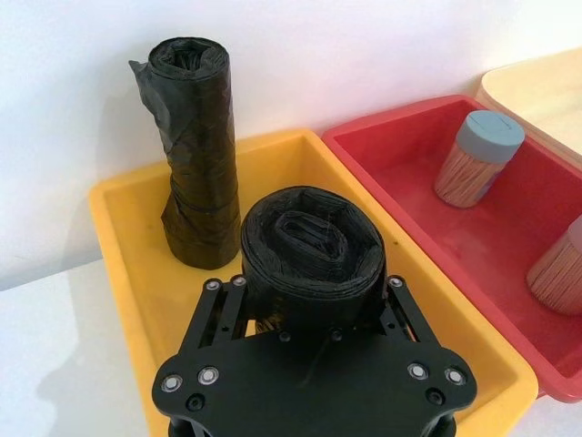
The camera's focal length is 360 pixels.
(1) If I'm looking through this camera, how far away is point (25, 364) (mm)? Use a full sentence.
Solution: Looking through the camera, point (25, 364) is about 228 millimetres away.
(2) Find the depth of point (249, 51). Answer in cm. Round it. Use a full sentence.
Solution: The distance between the lens and point (249, 51) is 24 centimetres.
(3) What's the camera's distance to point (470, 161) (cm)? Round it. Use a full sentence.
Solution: Point (470, 161) lies at roughly 32 centimetres from the camera.
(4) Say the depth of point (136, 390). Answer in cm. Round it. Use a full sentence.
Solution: Point (136, 390) lies at roughly 23 centimetres from the camera.
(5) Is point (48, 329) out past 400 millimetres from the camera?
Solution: no
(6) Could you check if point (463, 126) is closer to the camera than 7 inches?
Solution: no
